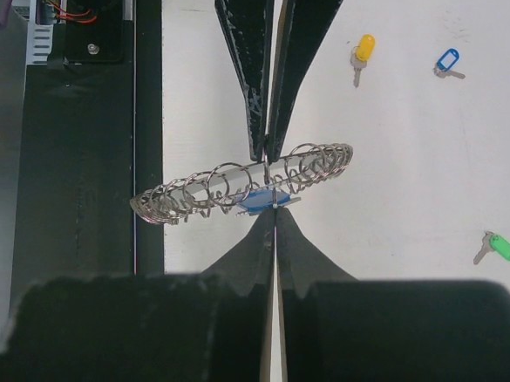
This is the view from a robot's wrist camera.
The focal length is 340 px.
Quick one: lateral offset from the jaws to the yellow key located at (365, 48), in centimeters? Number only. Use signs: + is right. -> 13.1
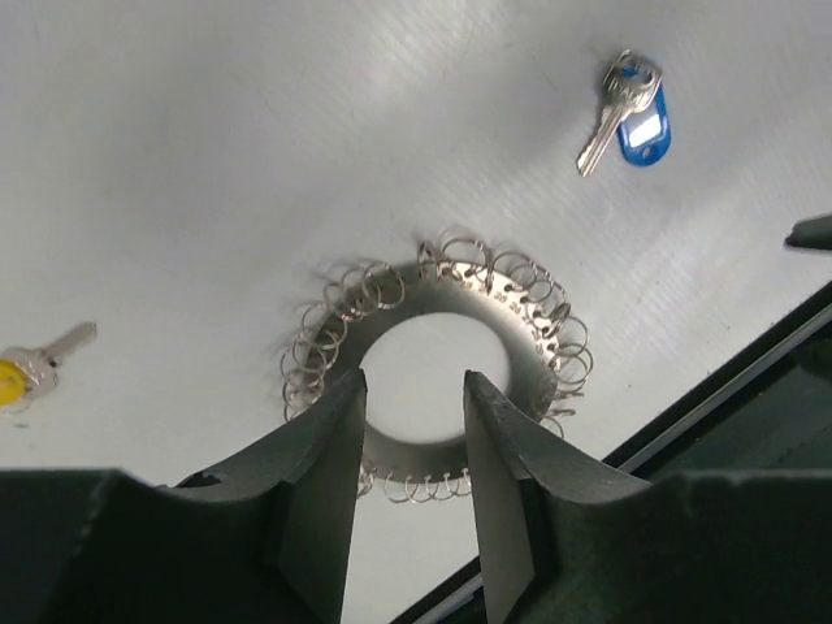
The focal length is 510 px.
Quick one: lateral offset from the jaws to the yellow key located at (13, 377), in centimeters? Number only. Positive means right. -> -18.8
